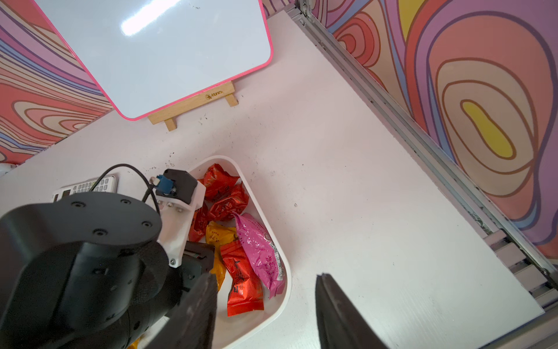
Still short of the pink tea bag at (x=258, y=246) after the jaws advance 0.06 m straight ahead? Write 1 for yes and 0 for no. 1
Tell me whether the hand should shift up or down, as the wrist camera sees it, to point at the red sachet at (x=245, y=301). The gripper should go down.
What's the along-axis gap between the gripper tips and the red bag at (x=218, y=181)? 0.240 m or so.
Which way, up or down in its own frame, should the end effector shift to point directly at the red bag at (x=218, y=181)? Shift down.
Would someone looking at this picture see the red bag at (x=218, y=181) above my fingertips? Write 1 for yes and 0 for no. 1.
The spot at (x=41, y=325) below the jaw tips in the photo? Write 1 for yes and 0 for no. 1.
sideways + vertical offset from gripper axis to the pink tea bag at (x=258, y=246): Go 0.021 m left and 0.135 m down.
